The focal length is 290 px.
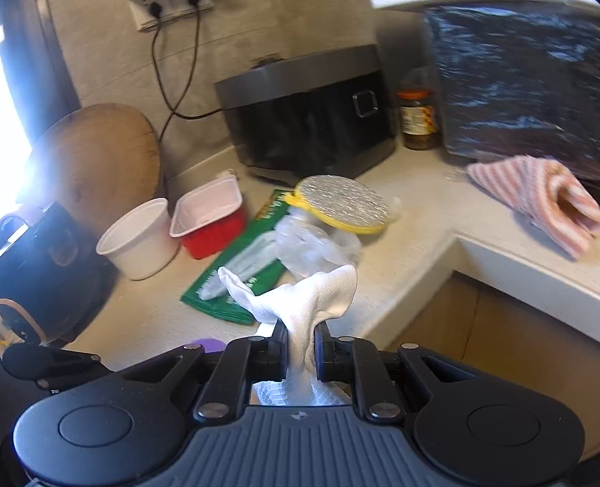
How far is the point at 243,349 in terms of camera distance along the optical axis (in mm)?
83

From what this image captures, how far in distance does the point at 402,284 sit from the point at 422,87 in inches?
18.00

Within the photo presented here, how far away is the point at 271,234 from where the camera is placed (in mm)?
324

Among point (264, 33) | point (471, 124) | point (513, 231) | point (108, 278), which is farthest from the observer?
point (264, 33)

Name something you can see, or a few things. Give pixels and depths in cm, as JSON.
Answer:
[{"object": "white tissue", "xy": [304, 300], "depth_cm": 13.0}]

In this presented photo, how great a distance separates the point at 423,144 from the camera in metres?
0.509

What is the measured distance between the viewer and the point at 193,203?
52.0 centimetres

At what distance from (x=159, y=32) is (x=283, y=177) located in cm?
49.7

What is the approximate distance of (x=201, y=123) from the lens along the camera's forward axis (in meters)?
0.660

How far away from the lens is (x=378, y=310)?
0.844ft

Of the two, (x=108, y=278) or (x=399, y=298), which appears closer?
(x=399, y=298)

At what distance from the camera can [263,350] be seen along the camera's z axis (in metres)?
0.092

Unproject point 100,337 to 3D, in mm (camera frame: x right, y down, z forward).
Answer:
(-297, 136, 341)

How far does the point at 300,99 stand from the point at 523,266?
369 mm

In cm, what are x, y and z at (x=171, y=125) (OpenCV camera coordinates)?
(-30.9, -28.7, 61.6)

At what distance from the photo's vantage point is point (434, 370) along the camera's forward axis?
7.5 cm

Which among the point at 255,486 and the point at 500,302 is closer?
the point at 255,486

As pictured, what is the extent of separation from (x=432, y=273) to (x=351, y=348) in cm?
23.4
